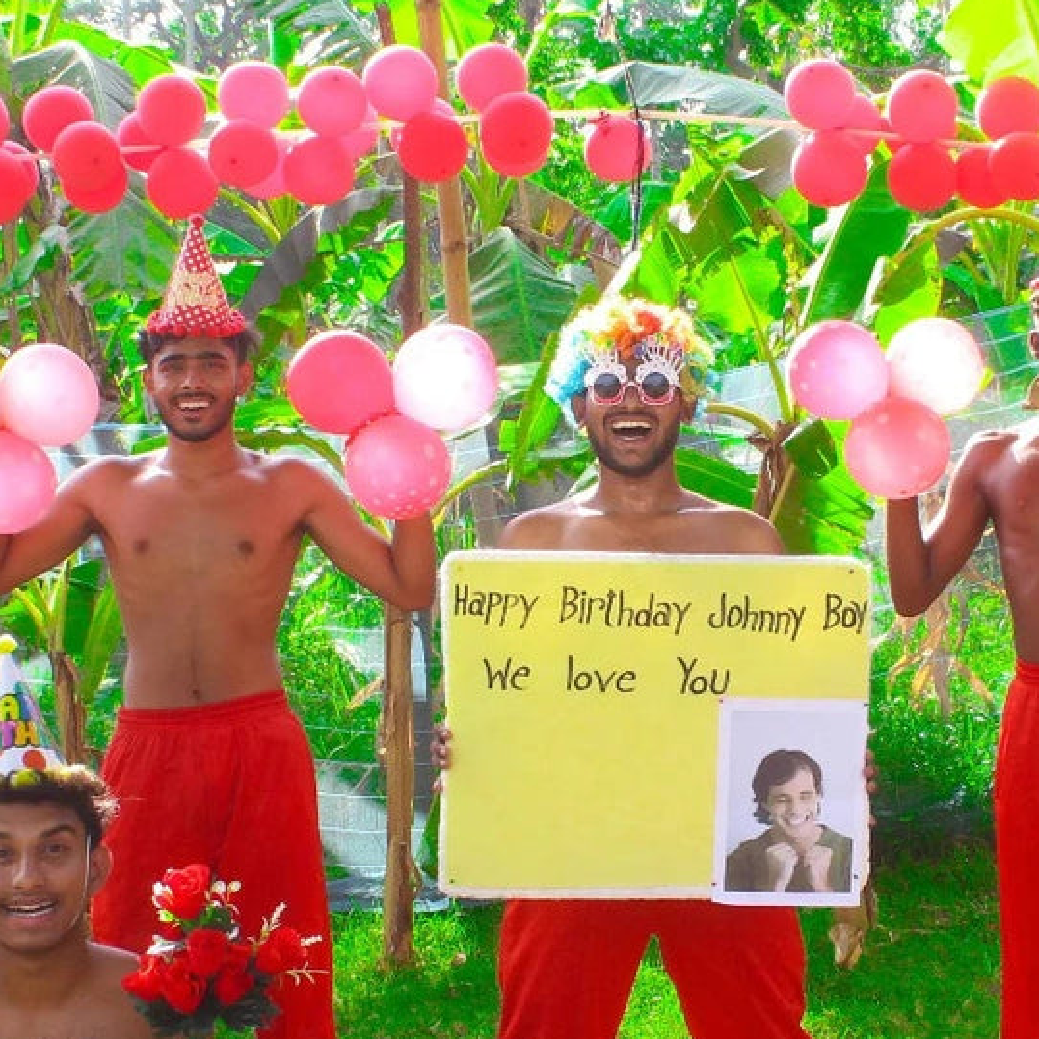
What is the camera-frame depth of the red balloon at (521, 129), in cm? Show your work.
Edge pixels: (519, 90), (520, 179)
Actual size parallel to the image plane ≈ 18.6 cm
Apparent size = sqrt((520 - 519)^2 + (179 - 90)^2) = 89 px
Focal length ≈ 2150 px
Depth = focal length * actual size / apparent size = 2150 * 18.6 / 89 = 449.3 cm
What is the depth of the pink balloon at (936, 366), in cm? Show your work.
Edge pixels: (888, 365), (988, 365)
Actual size parallel to the image plane ≈ 19.9 cm
Apparent size = 988 - 888 = 100 px
Depth = focal length * actual size / apparent size = 2150 * 19.9 / 100 = 427.9 cm
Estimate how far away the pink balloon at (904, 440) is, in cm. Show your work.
Edge pixels: (844, 446), (951, 446)
Actual size parallel to the image plane ≈ 21.3 cm
Apparent size = 951 - 844 = 107 px
Depth = focal length * actual size / apparent size = 2150 * 21.3 / 107 = 428.0 cm
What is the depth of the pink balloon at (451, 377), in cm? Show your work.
Edge pixels: (444, 320), (444, 436)
Actual size parallel to the image plane ≈ 22.8 cm
Apparent size = 436 - 320 = 116 px
Depth = focal length * actual size / apparent size = 2150 * 22.8 / 116 = 422.6 cm
